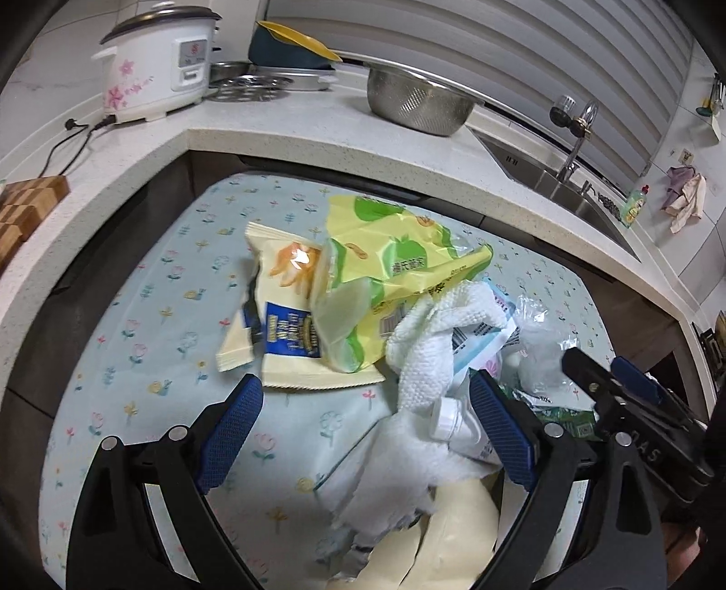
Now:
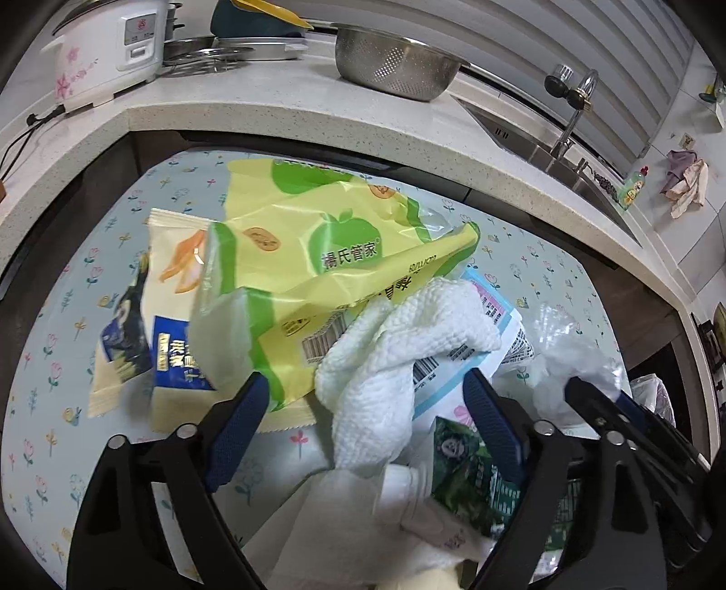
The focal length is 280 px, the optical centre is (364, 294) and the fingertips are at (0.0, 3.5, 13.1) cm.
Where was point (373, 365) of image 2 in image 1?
[432, 329]
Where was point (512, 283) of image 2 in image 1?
[518, 292]
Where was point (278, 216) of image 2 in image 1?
[363, 236]
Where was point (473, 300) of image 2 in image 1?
[489, 294]
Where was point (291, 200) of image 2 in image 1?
[369, 226]
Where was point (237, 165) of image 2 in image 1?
[333, 198]
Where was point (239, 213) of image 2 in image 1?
[338, 233]
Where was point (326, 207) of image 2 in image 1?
[392, 231]
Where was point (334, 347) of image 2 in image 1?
[399, 326]
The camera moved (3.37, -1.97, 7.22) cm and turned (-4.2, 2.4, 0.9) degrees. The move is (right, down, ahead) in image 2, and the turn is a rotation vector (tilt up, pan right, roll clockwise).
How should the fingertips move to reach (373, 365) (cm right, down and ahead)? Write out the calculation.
In image 1: (432, 329)
Lens distortion: small
Corrected for the turn = (432, 329) rotated by (4.2, -2.4, -0.9) degrees = (420, 307)
Shift in y = 307 − 365 = -58 px
Pixels from centre = 307 − 294 = 13 px
Depth = (focal length × move down − pixels from centre × move ahead) ÷ shift = (280 × (-1.97) − 13 × 7.22) ÷ (-58) = (-551.6 − 93.86) ÷ (-58) = -645.46 ÷ (-58) = 11.1 cm
Right of the camera = (x − centre x) × depth ÷ focal length = (373 − 364) × 11.1 ÷ 280 = 0.4 cm
Down from the camera = (y − centre y) × depth ÷ focal length = (365 − 294) × 11.1 ÷ 280 = 2.8 cm
Offset = (right, down, depth) − fingertips = (0.4, 2.8, 11.1) − (0.0, 3.5, 13.1) = (0.4, -0.7, -2.0) cm
Between the fingers? maybe
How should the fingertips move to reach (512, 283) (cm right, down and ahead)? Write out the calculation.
In image 1: (518, 292)
Lens distortion: large, but it mostly cancels out here
Corrected for the turn = (518, 292) rotated by (4.2, -2.4, -0.9) degrees = (503, 269)
Shift in y = 269 − 283 = -14 px
Pixels from centre = 269 − 294 = -25 px
Depth = (focal length × move down − pixels from centre × move ahead) ÷ shift = (280 × (-1.97) − (-25) × 7.22) ÷ (-14) = (-551.6 − (-180.5)) ÷ (-14) = -371.1 ÷ (-14) = 26.5 cm
Right of the camera ≈ 15.7 cm
Down from the camera ≈ -1.1 cm
Offset = (right, down, depth) − fingertips = (15.7, -1.1, 26.5) − (0.0, 3.5, 13.1) = (15.7, -4.6, 13.4) cm
Between the fingers? no
